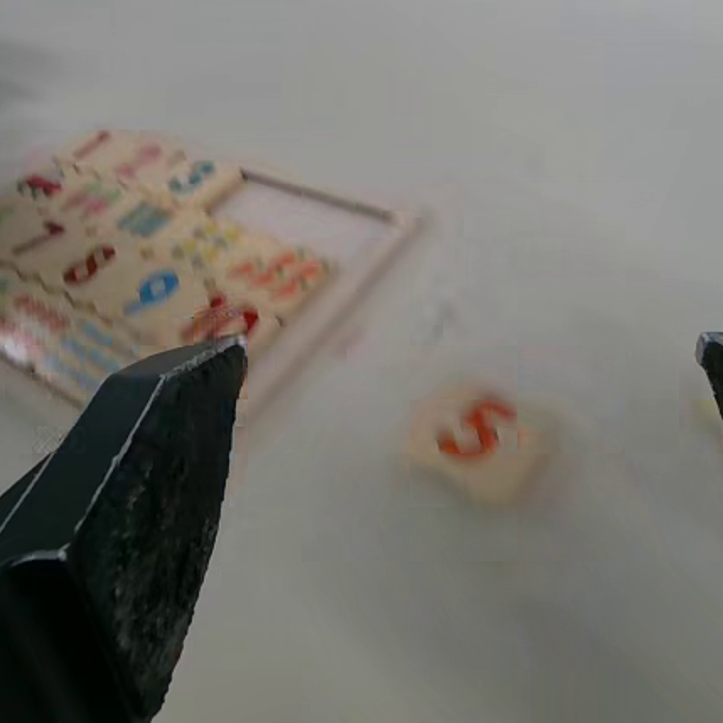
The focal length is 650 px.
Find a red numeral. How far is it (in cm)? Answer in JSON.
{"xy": [85, 268], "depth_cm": 24.9}
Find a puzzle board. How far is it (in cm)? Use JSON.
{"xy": [133, 250], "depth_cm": 25.1}
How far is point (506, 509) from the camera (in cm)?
15.9
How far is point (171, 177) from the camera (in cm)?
28.2
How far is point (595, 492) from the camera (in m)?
0.157
